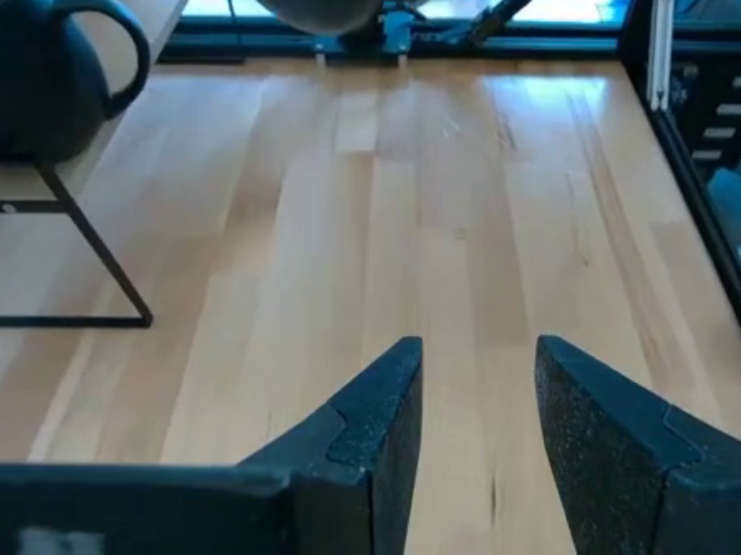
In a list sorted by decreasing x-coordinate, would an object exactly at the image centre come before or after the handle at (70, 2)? before
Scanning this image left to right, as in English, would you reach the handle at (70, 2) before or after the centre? before
